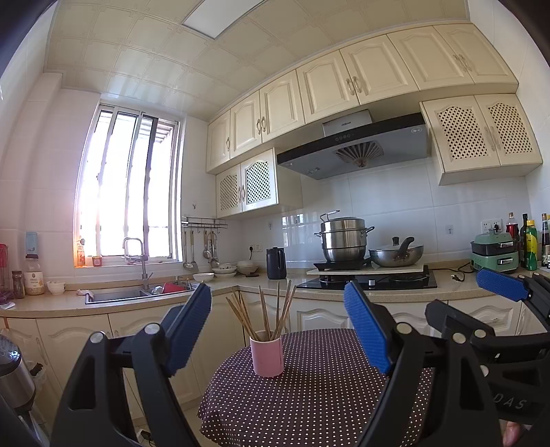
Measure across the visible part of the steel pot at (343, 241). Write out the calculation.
Real size ≈ 27.2 cm
Edges: (333, 262), (348, 217)
Size in pixels = √((348 − 333)² + (262 − 217)²) = 47 px
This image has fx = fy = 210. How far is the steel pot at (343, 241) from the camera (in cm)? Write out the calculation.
Depth = focal length × real size / size in pixels = 210 × 27.2 / 47 = 121.5 cm
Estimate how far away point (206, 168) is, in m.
1.92
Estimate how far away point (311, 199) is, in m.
1.69
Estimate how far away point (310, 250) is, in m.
1.70
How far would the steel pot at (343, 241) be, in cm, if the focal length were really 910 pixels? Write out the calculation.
Depth = focal length × real size / size in pixels = 910 × 27.2 / 47 = 526.6 cm
